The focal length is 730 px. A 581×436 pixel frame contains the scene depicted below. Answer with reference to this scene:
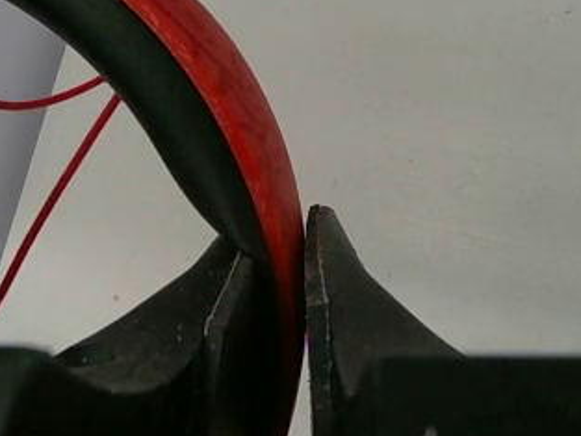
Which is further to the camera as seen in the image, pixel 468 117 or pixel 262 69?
pixel 262 69

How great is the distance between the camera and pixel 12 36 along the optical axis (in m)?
0.889

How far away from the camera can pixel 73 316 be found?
2.510ft

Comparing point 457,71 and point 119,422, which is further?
point 457,71

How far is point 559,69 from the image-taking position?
17.82 inches

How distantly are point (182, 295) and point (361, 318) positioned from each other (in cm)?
2.4

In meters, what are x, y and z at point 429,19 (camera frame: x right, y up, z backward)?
(0.105, 0.149, -0.530)

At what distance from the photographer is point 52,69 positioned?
93.4cm

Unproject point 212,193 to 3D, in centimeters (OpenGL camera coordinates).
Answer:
(-1.2, 0.4, -11.4)

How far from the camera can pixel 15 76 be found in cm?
90.2

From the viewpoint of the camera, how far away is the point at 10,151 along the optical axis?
3.006 feet

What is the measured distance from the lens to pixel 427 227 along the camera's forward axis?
1.631 ft

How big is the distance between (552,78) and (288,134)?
229mm

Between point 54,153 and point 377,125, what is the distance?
0.474 metres

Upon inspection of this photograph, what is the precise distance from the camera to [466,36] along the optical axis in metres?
0.505

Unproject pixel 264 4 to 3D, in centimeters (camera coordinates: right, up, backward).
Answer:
(-2.4, 19.9, -66.3)

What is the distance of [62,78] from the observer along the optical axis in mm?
899

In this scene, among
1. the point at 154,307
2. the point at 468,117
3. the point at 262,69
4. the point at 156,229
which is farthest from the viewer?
the point at 156,229

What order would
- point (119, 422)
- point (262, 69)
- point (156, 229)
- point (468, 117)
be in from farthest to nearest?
point (156, 229), point (262, 69), point (468, 117), point (119, 422)

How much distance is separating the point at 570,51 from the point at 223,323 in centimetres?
42.1

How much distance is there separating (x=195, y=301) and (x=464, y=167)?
41.2 centimetres

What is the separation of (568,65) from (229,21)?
0.355 meters

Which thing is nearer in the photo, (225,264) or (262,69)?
(225,264)
